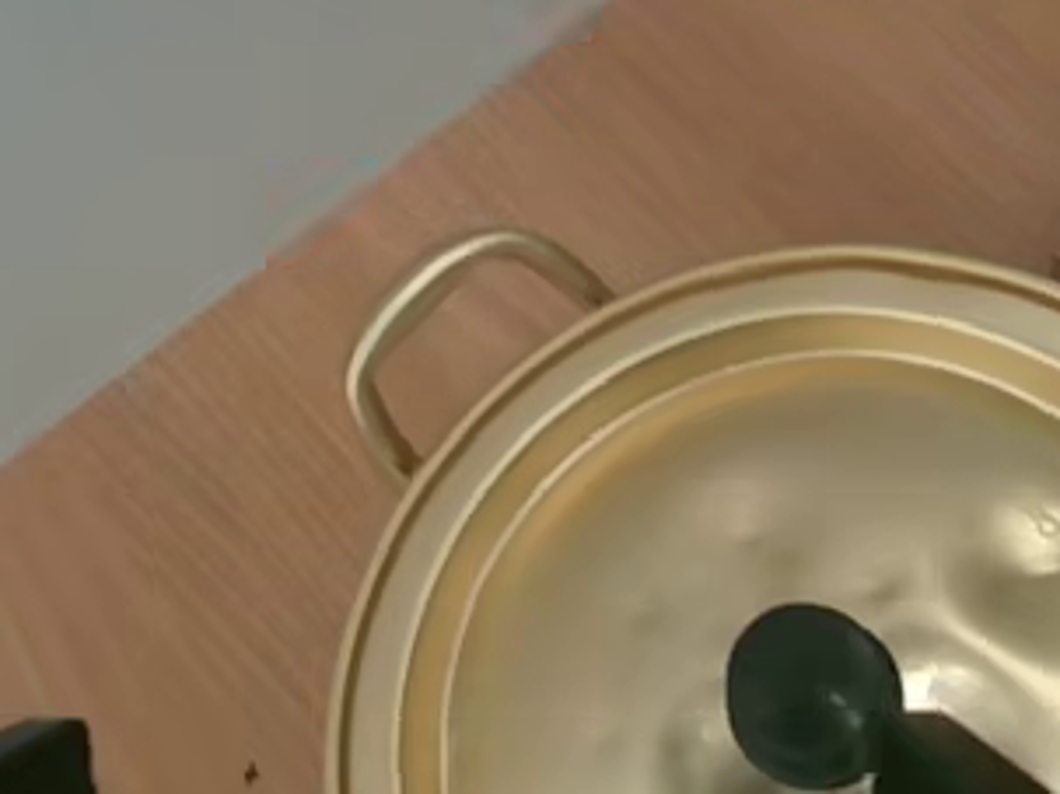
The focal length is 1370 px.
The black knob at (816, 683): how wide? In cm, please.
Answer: 2.6 centimeters.
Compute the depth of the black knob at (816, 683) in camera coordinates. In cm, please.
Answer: 19.5 centimeters.
